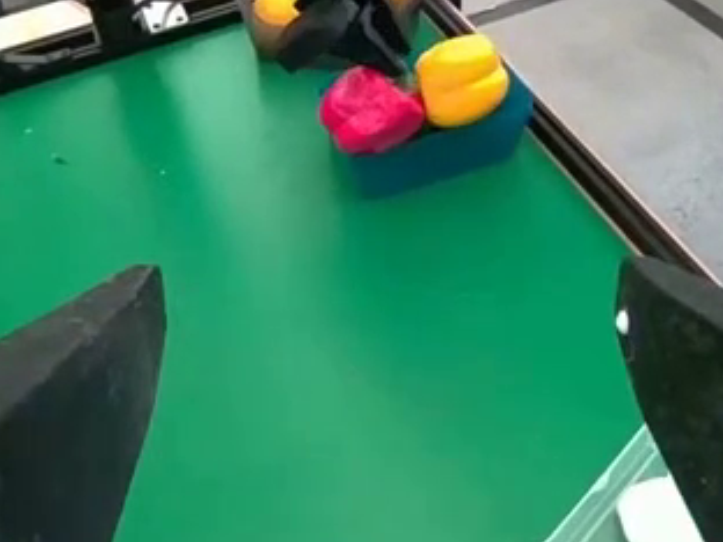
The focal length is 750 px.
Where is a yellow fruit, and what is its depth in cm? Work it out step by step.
Location: (462, 70)
Opposite edges: (424, 98), (501, 60)
Size in the image = sqrt((501 - 424)**2 + (98 - 60)**2) = 86 px
True size ~ 7.6 cm
Distance = focal length * true size / size in the image = 750 * 7.6 / 86 = 66.3 cm
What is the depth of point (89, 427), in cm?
7.9
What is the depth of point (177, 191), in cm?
76.8
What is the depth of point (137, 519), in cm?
52.5
